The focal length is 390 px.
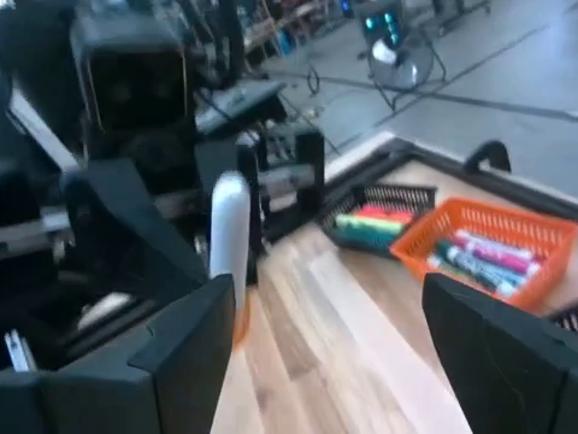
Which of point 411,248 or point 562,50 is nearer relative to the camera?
point 411,248

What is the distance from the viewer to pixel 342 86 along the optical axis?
437.8 cm

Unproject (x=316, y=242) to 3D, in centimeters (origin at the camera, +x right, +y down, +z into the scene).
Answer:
(4.4, 4.2, 63.8)

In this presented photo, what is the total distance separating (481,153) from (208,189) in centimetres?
51.5

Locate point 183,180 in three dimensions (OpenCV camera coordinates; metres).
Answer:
(-0.053, -0.019, 0.198)

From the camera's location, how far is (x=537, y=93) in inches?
95.41

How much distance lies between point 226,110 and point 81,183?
1016mm

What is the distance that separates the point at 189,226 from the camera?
0.202 metres

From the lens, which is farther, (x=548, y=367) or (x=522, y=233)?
(x=522, y=233)

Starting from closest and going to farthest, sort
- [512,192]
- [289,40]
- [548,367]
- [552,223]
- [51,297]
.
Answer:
[548,367], [51,297], [552,223], [512,192], [289,40]

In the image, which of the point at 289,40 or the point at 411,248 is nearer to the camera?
the point at 411,248

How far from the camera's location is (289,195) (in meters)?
0.231

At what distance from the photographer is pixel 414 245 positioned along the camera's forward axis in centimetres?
46.5

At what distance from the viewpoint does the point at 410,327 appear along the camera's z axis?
424mm

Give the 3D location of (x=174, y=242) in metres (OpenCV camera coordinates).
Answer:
(-0.042, 0.009, 0.142)

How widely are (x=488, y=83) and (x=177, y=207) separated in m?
3.218

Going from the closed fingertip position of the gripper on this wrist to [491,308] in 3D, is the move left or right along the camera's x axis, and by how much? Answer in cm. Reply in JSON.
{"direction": "right", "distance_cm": 3.1}

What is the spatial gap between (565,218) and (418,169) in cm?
27.0

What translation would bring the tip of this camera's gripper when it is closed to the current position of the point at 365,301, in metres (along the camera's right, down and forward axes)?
(0.084, 0.087, 0.376)

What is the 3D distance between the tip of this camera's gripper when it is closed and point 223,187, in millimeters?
42

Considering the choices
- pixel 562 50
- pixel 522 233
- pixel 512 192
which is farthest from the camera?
pixel 562 50

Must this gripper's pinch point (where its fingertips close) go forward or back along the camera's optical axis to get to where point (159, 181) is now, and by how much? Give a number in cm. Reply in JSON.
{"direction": "forward", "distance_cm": 8.4}

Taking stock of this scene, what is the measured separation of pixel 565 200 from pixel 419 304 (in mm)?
208

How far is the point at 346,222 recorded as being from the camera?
58.2 cm

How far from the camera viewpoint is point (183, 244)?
0.141 meters

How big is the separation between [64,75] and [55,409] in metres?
0.231

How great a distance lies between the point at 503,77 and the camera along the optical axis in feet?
9.286
